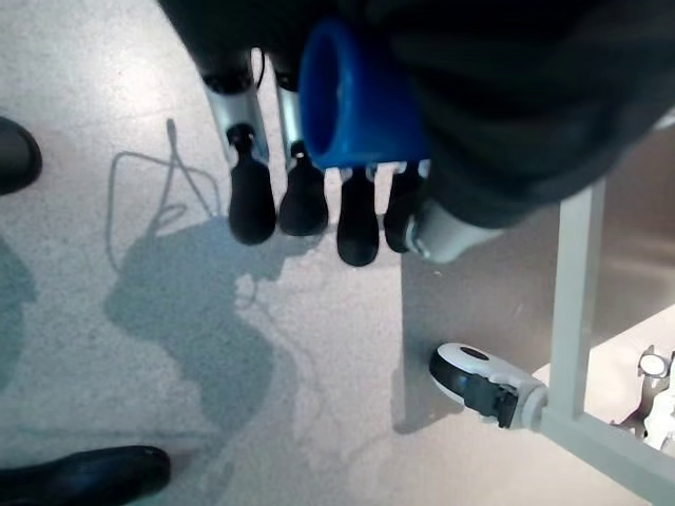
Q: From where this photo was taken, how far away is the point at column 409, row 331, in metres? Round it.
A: 0.56m
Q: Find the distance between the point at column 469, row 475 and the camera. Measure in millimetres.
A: 689mm
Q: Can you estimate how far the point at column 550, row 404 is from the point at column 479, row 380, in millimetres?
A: 86mm
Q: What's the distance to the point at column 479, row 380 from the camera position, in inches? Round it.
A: 18in
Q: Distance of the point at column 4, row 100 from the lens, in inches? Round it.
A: 11in
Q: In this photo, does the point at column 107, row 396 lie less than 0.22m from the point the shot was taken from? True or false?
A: false
